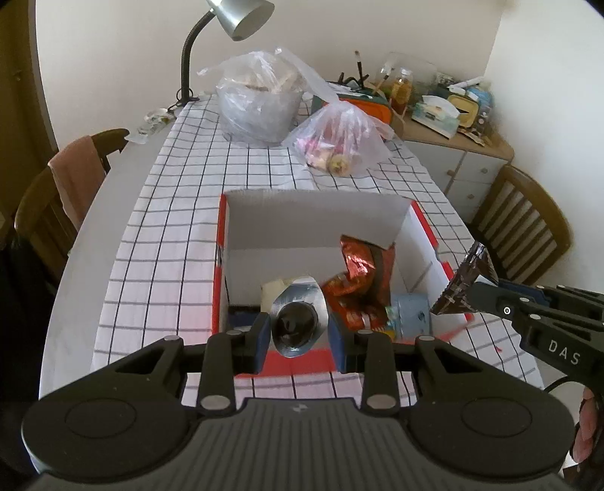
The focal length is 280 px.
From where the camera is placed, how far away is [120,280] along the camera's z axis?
0.353 metres

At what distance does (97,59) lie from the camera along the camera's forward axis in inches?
23.77

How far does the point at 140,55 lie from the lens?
65.6cm

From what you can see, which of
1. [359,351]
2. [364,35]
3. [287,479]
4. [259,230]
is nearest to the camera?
[287,479]

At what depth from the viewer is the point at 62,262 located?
22.01 inches

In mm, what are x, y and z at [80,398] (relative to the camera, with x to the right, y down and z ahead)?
(-56, 37, 48)

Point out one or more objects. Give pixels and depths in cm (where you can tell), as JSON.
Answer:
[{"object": "orange foil snack bag", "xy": [359, 279], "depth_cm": 32.6}, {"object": "red-edged cardboard box", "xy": [317, 211], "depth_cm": 38.8}, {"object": "pale packet", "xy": [273, 291]}, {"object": "silver-rimmed dark jelly cup", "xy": [298, 321], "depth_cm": 14.4}, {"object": "light blue packet", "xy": [413, 311], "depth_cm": 33.4}, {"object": "silver desk lamp", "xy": [241, 19], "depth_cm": 45.6}]

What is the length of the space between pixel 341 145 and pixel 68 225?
0.738 meters

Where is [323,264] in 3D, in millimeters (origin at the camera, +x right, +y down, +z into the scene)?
(37, 19, 423)

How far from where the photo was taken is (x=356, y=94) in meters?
0.579

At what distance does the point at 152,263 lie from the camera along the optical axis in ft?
1.253

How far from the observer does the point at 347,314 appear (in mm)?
331

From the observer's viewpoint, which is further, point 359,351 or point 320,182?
point 320,182

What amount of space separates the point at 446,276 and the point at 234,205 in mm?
283

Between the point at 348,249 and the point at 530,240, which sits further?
the point at 530,240

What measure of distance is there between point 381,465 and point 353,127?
56.9 cm

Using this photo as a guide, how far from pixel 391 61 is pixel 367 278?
853 millimetres

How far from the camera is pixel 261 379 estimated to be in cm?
30.0
